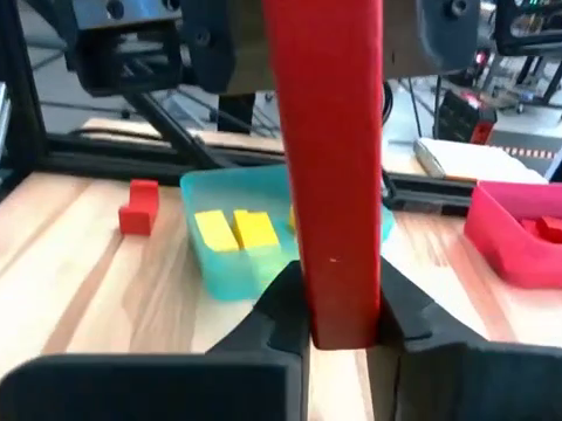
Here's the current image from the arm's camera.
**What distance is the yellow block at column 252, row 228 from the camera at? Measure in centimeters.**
Relative to the camera, the yellow block at column 252, row 228 sits at a depth of 39.1 cm.

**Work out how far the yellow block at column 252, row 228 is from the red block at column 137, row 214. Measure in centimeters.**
A string stretched from the yellow block at column 252, row 228 to the red block at column 137, row 214 would measure 11.7 cm.

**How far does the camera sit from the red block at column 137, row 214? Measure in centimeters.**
In camera coordinates, the red block at column 137, row 214 has a depth of 38.7 cm.

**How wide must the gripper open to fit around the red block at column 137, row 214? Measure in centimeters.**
The physical width of the red block at column 137, row 214 comes out to 3.4 cm.

